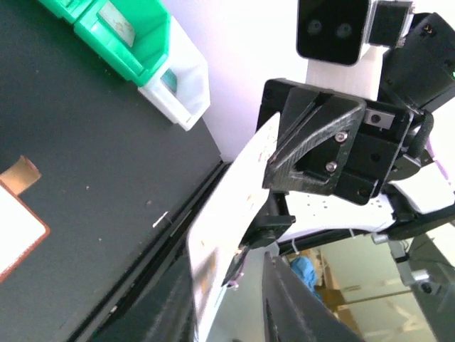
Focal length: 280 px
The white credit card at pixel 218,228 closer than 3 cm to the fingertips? yes
